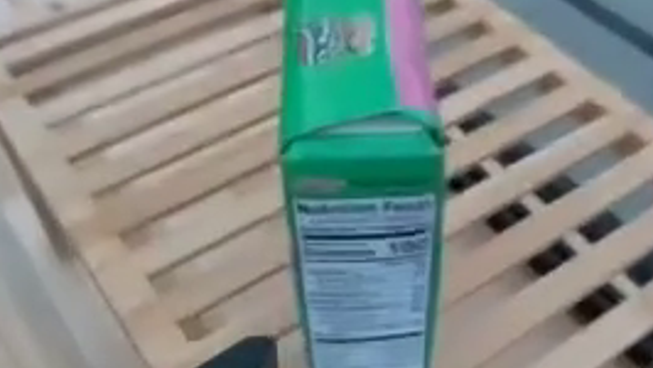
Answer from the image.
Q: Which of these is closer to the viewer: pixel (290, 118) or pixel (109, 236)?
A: pixel (290, 118)
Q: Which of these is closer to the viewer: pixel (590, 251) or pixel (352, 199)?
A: pixel (352, 199)
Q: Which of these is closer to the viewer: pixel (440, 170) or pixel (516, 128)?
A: pixel (440, 170)
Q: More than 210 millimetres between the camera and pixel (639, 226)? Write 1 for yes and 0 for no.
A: 1
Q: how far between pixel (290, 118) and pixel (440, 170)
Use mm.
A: 39
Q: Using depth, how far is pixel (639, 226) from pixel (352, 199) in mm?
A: 178
